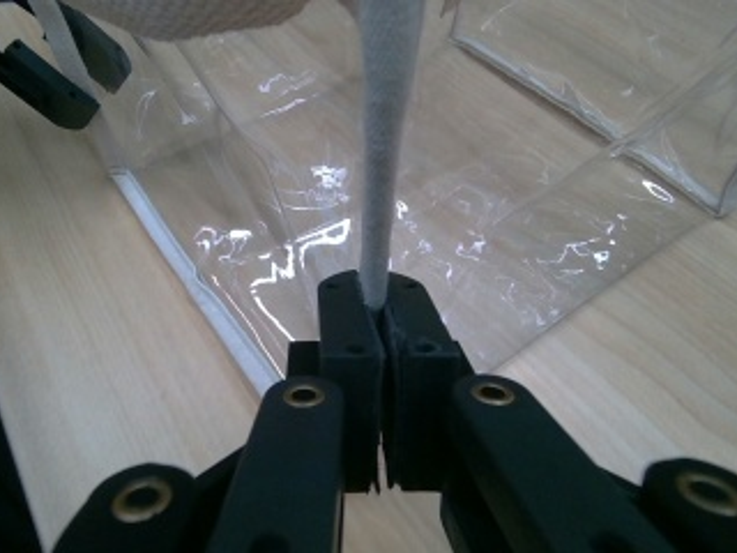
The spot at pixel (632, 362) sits 22cm from the camera.
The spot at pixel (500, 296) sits 23cm from the camera.
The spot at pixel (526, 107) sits 32cm from the camera.
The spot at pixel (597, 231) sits 26cm from the camera.
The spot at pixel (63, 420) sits 19cm from the camera.
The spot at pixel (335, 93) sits 31cm from the camera.
